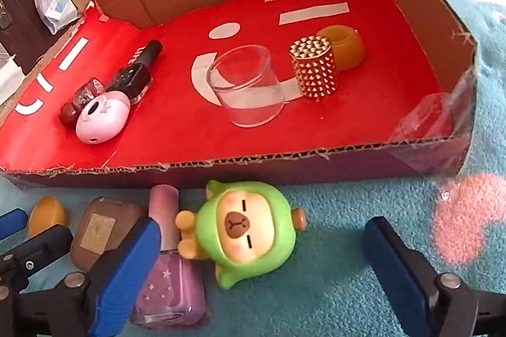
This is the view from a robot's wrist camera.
Taking its longest dimension, the gold studded cylinder @ (313, 67) measures about 4 cm.
Between the amber jar @ (342, 47) and the gold studded cylinder @ (313, 67), the distance is 3 cm.
Seen from the camera, of the pink nail polish bottle @ (169, 276) and the amber jar @ (342, 47) the further one is the amber jar.
Looking at the gold studded cylinder @ (313, 67) and the green capybara toy @ (245, 230), what sits nearer the lens is the green capybara toy.
